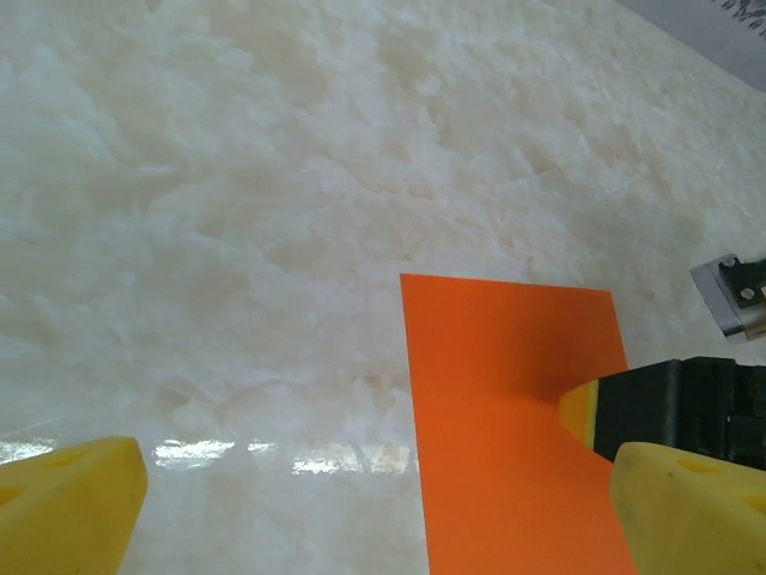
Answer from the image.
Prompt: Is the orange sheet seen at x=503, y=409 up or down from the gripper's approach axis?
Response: Down.

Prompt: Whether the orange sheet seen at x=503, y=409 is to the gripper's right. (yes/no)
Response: Yes

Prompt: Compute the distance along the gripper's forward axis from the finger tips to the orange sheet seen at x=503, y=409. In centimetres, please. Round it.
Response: About 15 cm.

